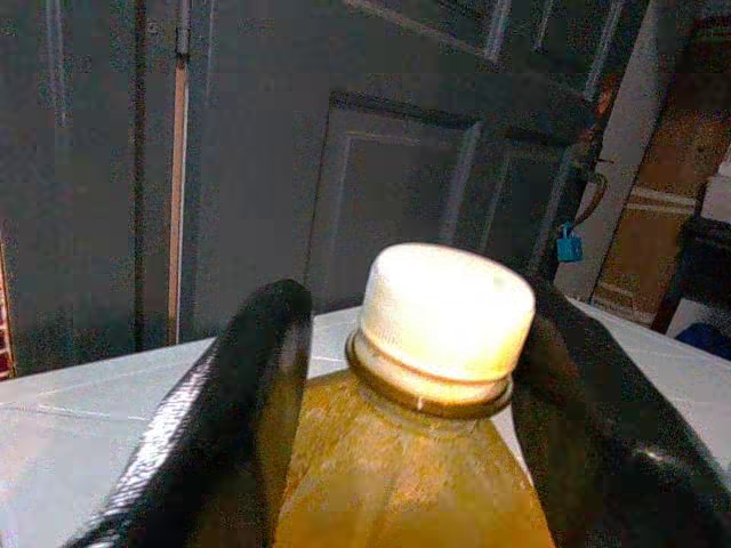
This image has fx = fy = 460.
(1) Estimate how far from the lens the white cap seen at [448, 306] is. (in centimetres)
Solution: It's roughly 7.0 centimetres from the lens.
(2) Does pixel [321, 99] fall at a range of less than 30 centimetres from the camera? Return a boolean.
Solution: False
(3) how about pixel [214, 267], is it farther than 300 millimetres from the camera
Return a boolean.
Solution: True
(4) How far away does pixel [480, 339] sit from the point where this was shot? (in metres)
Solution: That's 0.072 metres.
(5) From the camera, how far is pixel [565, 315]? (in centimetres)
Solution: Roughly 7.9 centimetres.
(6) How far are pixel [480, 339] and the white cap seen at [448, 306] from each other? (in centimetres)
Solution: I'd say 0.7 centimetres.
